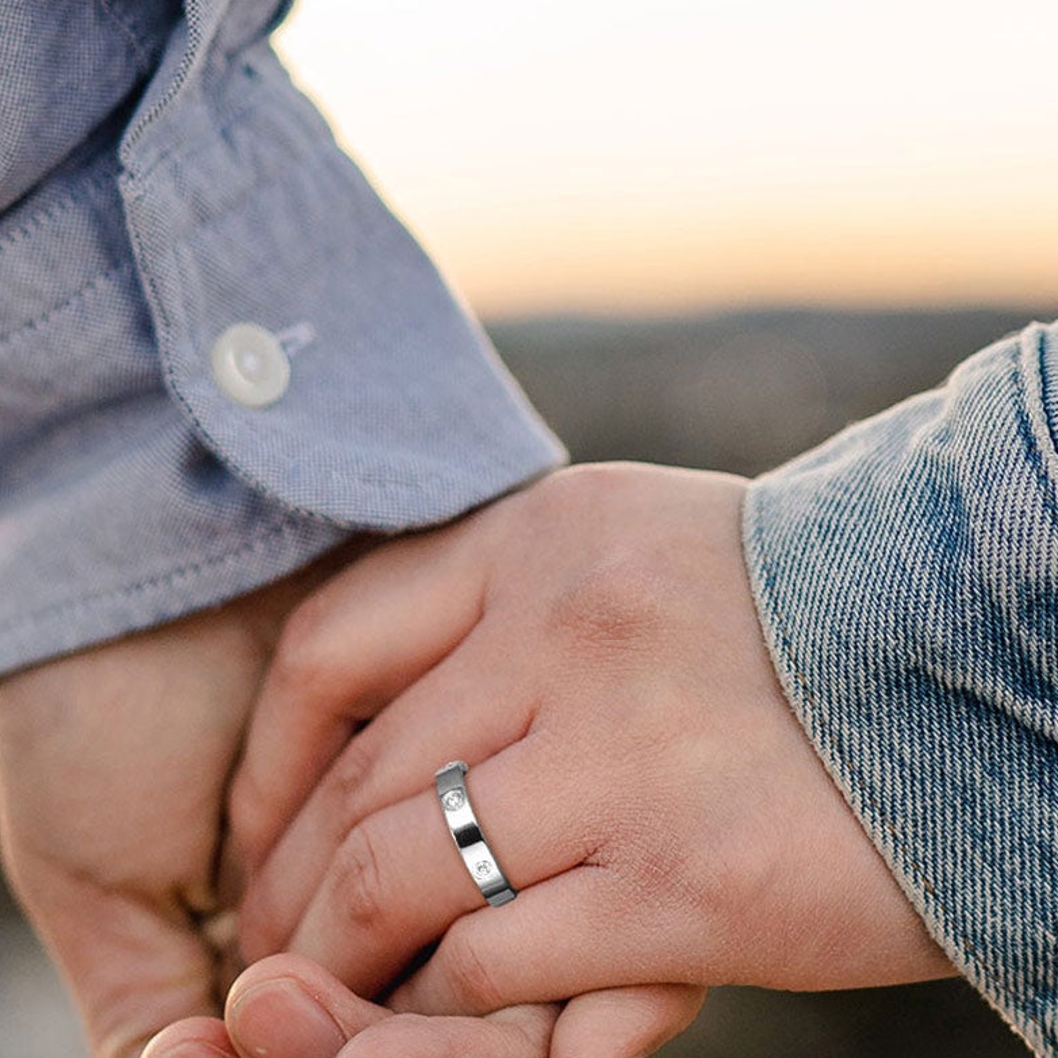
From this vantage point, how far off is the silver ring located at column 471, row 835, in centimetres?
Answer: That's 31.1 cm.
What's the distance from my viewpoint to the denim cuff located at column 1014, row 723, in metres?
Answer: Around 0.282 m.
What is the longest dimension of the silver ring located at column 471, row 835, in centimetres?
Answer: My estimate is 2.0 cm.
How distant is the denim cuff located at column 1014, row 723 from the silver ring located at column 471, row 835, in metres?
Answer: They're about 0.077 m apart.
